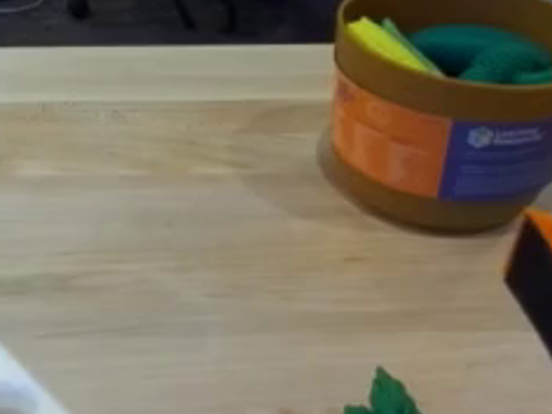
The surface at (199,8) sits 2921 mm from the camera.
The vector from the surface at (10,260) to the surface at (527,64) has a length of 297 mm.
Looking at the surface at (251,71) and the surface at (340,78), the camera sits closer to the surface at (340,78).
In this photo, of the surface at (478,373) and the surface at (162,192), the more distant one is the surface at (162,192).
